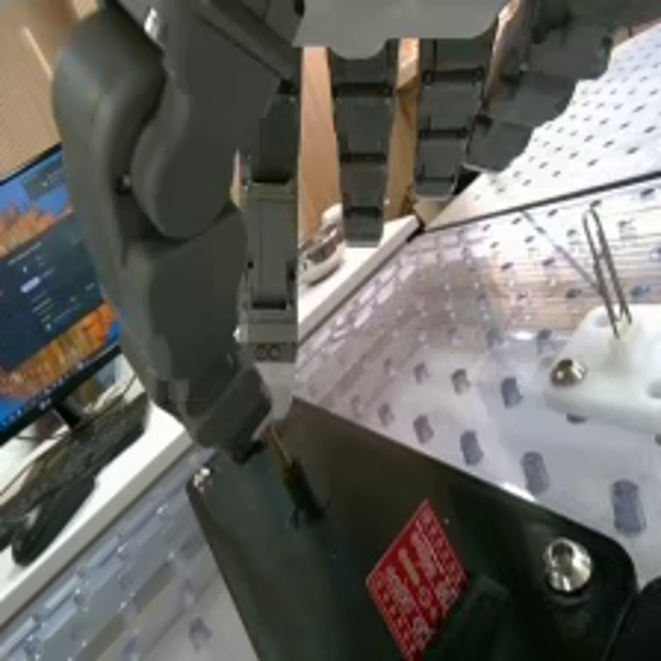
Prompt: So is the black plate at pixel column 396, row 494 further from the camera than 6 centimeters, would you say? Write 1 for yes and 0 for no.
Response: 1

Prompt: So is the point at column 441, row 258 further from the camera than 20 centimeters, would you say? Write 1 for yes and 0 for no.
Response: 1

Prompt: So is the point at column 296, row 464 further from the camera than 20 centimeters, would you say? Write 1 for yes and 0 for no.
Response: 0

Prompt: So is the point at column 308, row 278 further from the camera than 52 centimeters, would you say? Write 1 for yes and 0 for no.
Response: 1

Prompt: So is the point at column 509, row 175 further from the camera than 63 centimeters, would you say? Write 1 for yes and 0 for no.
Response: 0

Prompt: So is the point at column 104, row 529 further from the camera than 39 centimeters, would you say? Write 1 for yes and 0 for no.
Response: 1

